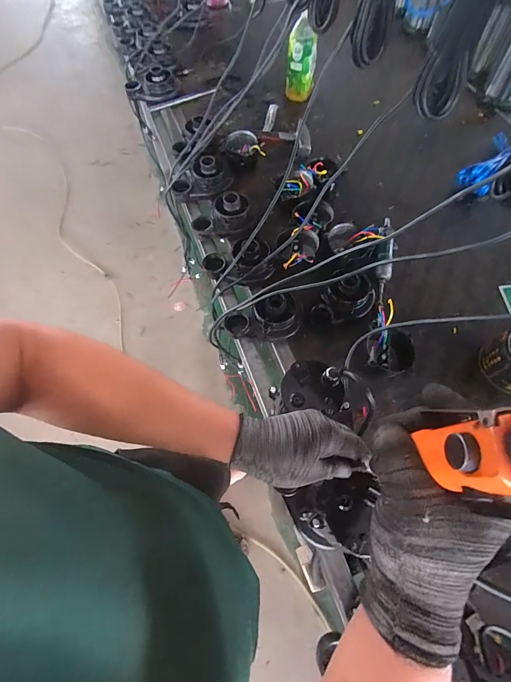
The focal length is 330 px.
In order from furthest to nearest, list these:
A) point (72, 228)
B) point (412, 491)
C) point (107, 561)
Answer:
point (72, 228), point (107, 561), point (412, 491)

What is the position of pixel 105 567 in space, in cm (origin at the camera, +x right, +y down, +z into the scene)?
(-9.9, 14.9, 21.9)

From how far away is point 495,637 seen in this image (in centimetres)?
50.4

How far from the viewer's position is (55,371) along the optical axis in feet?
1.050

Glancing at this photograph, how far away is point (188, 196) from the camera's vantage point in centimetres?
87.6

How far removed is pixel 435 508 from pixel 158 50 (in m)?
1.436

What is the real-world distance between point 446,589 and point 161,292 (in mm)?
1640

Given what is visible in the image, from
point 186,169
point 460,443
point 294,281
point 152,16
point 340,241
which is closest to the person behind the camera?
point 460,443

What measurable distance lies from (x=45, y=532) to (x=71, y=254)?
1.930 meters

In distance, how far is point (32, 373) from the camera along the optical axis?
0.312m

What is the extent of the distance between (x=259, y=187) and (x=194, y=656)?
95.4 centimetres

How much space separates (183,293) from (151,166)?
3.418 feet

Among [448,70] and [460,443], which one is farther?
[448,70]

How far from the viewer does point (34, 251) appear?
1881 millimetres

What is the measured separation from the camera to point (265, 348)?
0.703 m

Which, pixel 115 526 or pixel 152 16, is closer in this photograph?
pixel 115 526

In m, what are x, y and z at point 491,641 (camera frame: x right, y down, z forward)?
(0.360, 0.458, 0.507)

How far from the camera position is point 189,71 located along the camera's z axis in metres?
1.116

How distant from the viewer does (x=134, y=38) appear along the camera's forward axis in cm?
116.6

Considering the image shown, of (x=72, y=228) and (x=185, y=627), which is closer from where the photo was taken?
(x=185, y=627)

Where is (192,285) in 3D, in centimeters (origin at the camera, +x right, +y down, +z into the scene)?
(-30.8, -27.0, 162.2)

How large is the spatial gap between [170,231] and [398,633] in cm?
196.3

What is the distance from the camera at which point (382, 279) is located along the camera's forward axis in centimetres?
74.6
